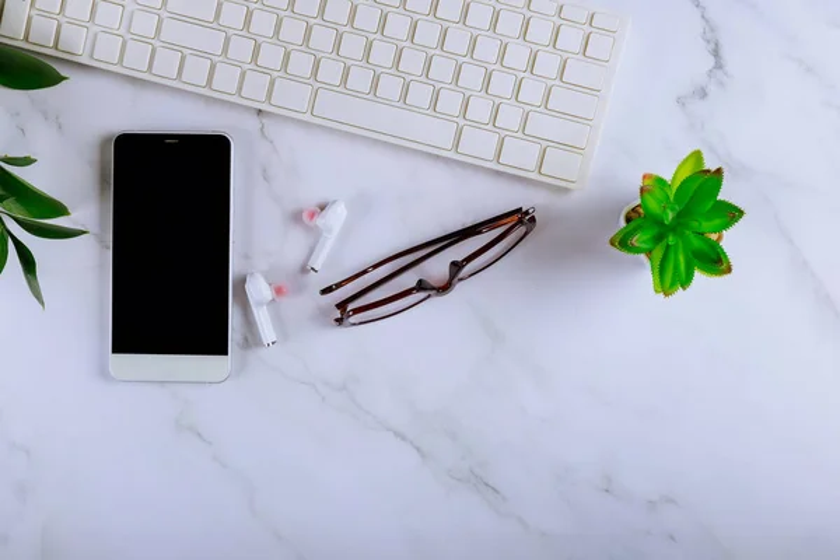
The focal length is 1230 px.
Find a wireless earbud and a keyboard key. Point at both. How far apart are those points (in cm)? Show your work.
Wireless earbud: pixel (262, 304), depth: about 77.2 cm
Keyboard key: pixel (384, 119), depth: about 75.4 cm
Gap in the image plane: about 13.8 cm
Depth gap = 77.2 - 75.4 = 1.8 cm
Straight-line distance = sqrt(gap in the image plane^2 + depth gap^2) = sqrt(13.8^2 + 1.8^2) = 13.9 cm
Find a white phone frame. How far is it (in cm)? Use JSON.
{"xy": [164, 360], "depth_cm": 77.9}
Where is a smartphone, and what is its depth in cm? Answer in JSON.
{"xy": [172, 256], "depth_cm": 77.5}
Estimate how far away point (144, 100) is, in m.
0.771
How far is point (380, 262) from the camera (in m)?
0.772
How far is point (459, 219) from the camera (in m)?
0.776
